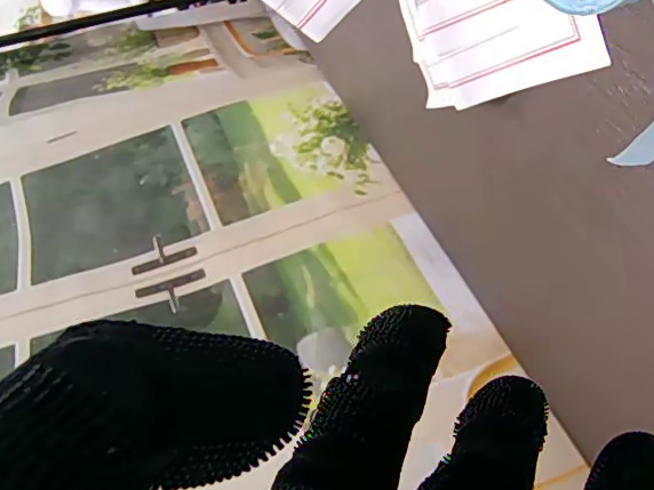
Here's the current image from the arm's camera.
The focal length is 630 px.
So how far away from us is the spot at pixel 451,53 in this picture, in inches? ~15.9 inches
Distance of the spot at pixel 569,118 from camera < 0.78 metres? yep
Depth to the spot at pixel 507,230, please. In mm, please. ~470 millimetres
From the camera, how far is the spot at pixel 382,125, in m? ~0.696 metres
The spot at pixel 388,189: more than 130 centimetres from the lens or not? nope
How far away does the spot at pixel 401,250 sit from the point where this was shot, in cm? ~65.3 centimetres
